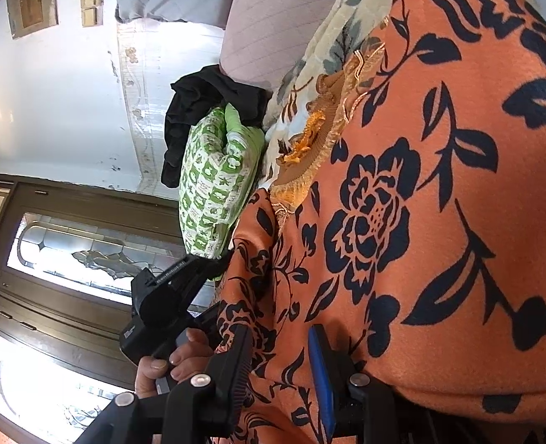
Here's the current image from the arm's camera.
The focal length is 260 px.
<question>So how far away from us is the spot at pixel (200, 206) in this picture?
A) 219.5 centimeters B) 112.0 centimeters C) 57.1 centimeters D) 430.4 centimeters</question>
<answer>C</answer>
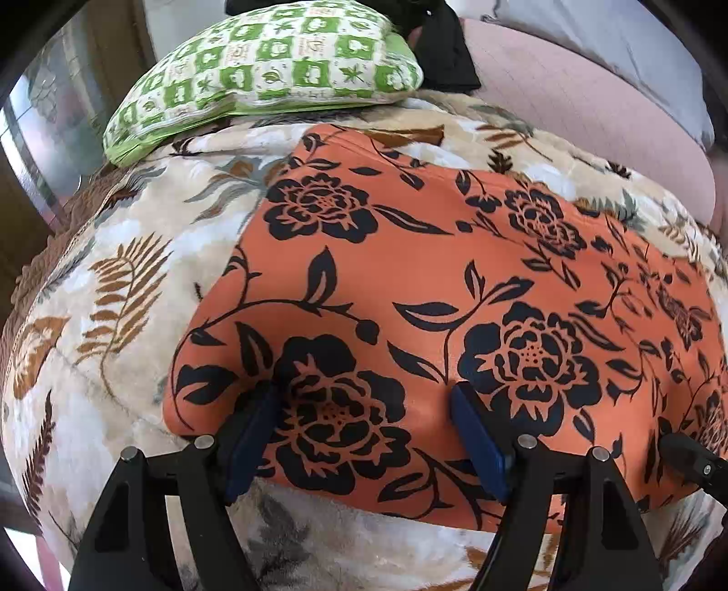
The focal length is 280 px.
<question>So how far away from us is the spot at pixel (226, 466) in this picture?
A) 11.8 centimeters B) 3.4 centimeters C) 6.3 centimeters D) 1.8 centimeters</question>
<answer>C</answer>
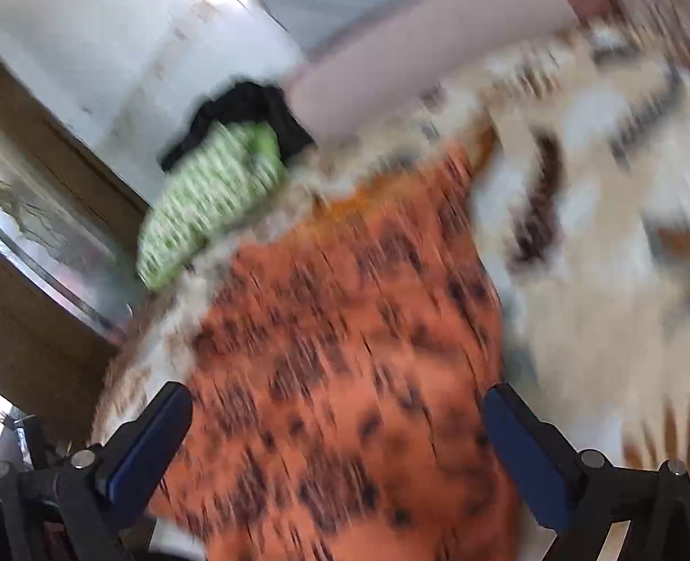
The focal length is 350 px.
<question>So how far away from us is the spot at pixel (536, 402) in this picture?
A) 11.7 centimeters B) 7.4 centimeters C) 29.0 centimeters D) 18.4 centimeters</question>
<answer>D</answer>
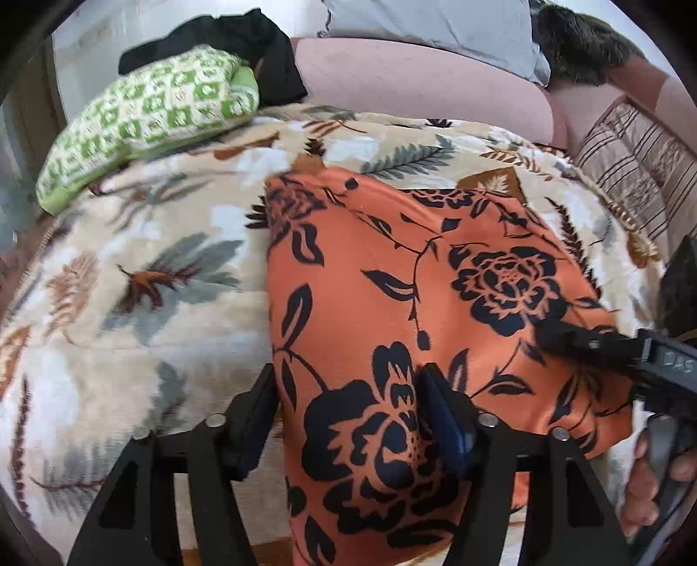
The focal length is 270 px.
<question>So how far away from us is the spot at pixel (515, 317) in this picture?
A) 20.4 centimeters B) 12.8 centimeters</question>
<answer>B</answer>
